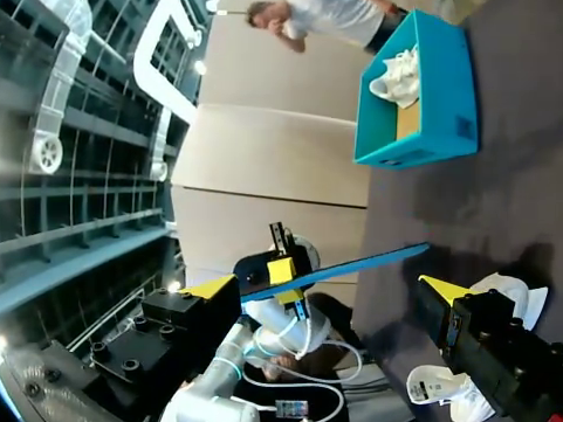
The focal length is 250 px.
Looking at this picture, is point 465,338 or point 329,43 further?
point 329,43

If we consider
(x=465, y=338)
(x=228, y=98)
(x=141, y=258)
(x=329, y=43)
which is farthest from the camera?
(x=141, y=258)

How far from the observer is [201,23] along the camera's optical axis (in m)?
4.44

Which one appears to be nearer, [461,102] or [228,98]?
[461,102]

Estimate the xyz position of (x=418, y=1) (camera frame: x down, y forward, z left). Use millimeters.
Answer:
(-1774, 1264, -1058)

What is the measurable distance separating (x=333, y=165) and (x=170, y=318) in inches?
68.58

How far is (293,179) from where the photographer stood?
1683 mm

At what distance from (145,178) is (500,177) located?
649.8cm

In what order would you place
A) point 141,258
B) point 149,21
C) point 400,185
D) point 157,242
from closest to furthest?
1. point 400,185
2. point 149,21
3. point 141,258
4. point 157,242

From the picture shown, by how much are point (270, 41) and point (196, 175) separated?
1.17 meters

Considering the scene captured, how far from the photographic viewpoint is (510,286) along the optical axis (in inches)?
7.43

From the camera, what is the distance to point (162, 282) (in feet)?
20.34

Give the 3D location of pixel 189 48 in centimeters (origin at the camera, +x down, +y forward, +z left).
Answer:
(-382.1, 478.3, 247.8)

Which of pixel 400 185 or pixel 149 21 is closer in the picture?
pixel 400 185

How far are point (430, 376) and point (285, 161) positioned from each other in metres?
1.59

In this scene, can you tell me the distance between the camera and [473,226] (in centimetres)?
34.8

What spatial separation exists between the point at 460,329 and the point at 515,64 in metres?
0.45

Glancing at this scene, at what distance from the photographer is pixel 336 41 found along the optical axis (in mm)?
1552

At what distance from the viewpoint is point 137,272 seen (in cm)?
531.2

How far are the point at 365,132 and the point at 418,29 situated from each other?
1.256ft

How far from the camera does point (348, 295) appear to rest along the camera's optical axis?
205.9 centimetres

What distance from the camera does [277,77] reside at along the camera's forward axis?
5.680ft

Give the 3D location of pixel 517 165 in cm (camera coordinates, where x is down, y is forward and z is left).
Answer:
(-6.3, 24.2, -35.6)
